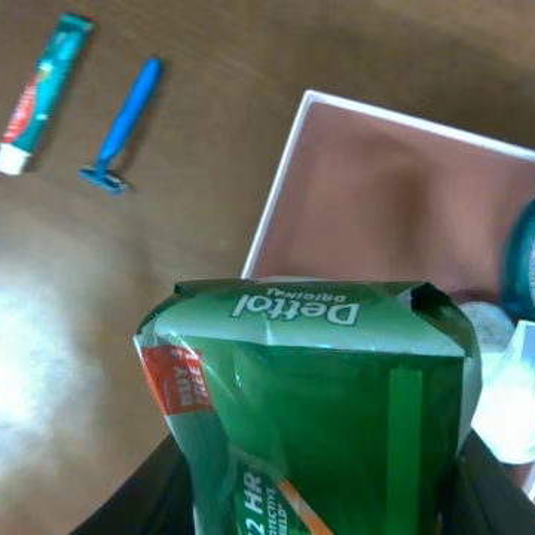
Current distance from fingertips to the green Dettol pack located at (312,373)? 33mm
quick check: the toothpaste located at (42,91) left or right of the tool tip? left
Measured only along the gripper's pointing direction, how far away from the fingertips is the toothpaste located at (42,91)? 356mm
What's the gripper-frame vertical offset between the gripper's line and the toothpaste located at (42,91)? 38mm up
